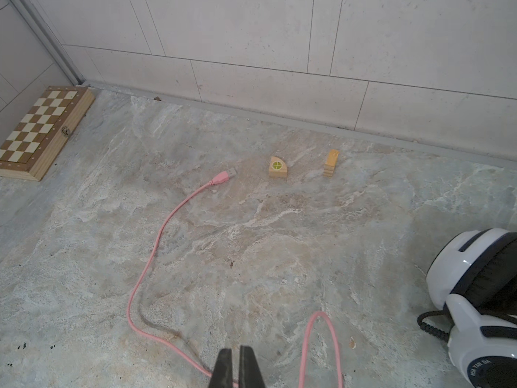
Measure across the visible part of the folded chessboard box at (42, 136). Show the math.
True size ~ 24.7 cm
Opposite edges: (9, 177), (82, 87)
Apparent size = sqrt((82 - 9)**2 + (177 - 87)**2) = 116 px
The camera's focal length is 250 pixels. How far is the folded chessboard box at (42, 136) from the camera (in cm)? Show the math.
Distance from the camera = focal length * true size / apparent size = 250 * 24.7 / 116 = 53.2 cm
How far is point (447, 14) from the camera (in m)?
0.290
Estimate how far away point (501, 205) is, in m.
0.336
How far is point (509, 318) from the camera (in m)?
0.207
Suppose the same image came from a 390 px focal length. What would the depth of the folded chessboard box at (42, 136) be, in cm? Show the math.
Distance from the camera = focal length * true size / apparent size = 390 * 24.7 / 116 = 83.0 cm
